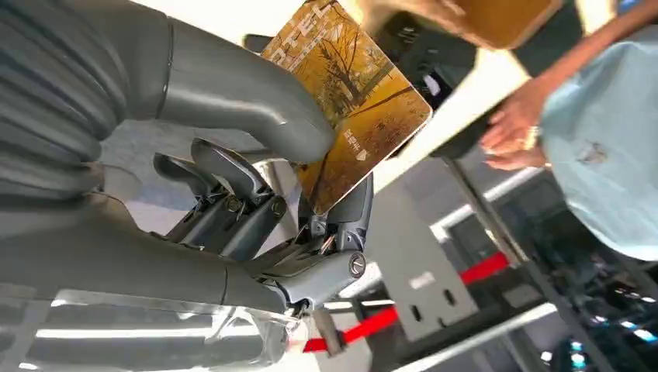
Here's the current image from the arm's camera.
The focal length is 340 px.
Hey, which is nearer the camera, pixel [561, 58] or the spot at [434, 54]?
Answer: The spot at [434, 54]
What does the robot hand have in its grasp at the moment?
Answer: It is holding a flat, rounded-corner card with a picture of trees on it.
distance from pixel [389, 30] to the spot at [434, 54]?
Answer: Around 4.8 centimetres
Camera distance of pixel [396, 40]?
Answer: Around 29.8 centimetres
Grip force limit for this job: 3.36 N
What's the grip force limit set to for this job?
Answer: 3.36 N
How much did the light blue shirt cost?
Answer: The photo can't tell me that.
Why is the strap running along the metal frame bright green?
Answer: It's red, not green.
